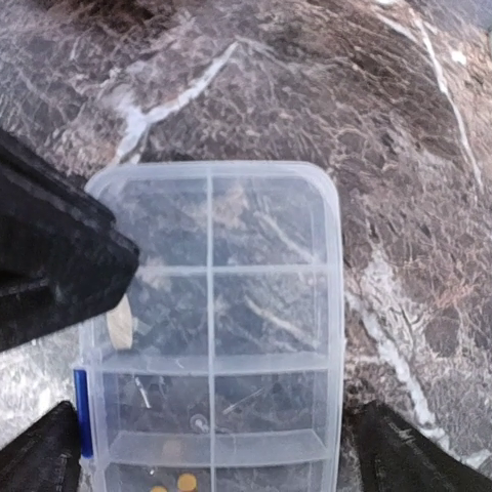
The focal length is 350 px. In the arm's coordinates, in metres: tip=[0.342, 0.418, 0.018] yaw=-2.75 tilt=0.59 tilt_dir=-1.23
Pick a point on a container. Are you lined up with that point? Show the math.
Container: at (222, 395)
Where the gripper would land: (220, 423)
Gap right in the image: about 0.002 m
Gap up in the image: about 0.009 m
Image right, in the arm's axes = (cos(yaw), sin(yaw)) = (cos(-2.75), sin(-2.75)) = (-0.924, -0.382)
Image up, in the arm's axes = (-sin(yaw), cos(yaw)) = (0.382, -0.924)
Move = gap right * image right + gap up * image up = 0.002 * (-0.924, -0.382) + 0.009 * (0.382, -0.924) = (0.002, -0.009) m
Goal = tip + move = (0.342, 0.418) + (0.002, -0.009) = (0.344, 0.409) m
Distance to move = sqrt(0.002^2 + (-0.009)^2) = 0.009 m
Lined up (within 0.02 m)? 0.009 < 0.02, so yes
